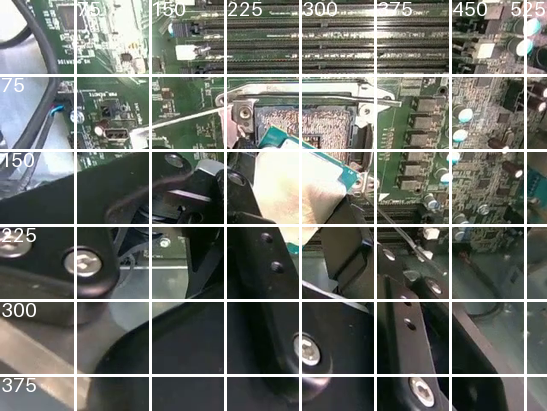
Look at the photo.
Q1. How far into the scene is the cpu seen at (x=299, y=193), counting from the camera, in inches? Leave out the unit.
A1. 5.7

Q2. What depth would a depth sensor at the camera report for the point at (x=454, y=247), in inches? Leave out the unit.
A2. 10.0

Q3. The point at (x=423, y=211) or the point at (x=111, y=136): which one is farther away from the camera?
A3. point at (x=423, y=211)

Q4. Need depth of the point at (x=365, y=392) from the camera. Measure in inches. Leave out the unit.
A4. 2.7

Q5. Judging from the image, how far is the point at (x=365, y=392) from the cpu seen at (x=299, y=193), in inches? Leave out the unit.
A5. 3.5

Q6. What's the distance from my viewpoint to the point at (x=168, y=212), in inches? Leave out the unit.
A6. 4.0

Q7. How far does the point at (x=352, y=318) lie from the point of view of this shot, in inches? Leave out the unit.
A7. 3.4

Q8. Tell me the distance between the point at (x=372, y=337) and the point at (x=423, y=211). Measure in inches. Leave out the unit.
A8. 6.5

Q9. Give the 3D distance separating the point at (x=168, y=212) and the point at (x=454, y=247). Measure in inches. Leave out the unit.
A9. 9.0

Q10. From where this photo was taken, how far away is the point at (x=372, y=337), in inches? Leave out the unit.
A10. 3.3

